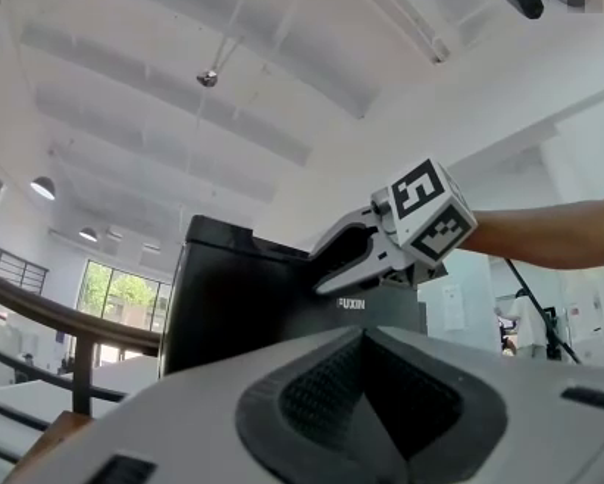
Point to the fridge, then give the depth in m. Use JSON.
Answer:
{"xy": [241, 305], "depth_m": 0.242}

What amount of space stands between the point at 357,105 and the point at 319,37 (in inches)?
37.23

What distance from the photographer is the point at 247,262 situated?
0.829 feet

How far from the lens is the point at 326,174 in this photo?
288.9 cm

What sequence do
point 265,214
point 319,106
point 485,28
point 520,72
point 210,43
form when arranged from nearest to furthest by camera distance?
point 520,72, point 485,28, point 210,43, point 319,106, point 265,214

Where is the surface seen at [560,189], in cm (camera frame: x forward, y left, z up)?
(137.0, -284.4, 55.5)

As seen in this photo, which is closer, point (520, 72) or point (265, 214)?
point (520, 72)

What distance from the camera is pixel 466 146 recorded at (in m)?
1.169

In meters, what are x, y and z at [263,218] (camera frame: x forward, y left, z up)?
(4.820, 0.817, 0.491)

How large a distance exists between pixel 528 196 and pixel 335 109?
2884 millimetres

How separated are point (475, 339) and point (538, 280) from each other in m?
1.440

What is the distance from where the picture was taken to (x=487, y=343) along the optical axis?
7.114 feet

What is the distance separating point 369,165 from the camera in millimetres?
2129

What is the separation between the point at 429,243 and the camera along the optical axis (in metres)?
0.180

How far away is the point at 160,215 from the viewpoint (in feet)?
17.479

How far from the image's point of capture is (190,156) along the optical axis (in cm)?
378.6

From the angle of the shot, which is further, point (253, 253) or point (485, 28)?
point (485, 28)

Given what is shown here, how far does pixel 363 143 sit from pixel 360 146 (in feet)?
0.162
